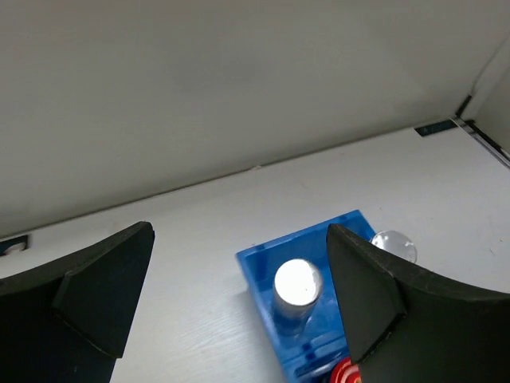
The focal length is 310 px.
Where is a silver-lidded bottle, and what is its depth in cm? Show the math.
Pixel: (298, 279)
Edge pixels: (273, 296), (319, 296)
Size in pixels = 319 - 273 = 46 px
Physical size ~ 5.1 cm
Depth = focal length * physical size / size in pixels = 310 * 5.1 / 46 = 34.4 cm
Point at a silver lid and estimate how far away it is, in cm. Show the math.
Pixel: (392, 241)
Edge pixels: (376, 234), (416, 252)
Size in pixels = sqrt((416 - 376)**2 + (252 - 234)**2) = 44 px
Physical size ~ 5.3 cm
Depth = focal length * physical size / size in pixels = 310 * 5.3 / 44 = 37.3 cm
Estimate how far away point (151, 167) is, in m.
0.607
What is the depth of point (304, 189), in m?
0.646
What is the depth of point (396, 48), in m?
0.584
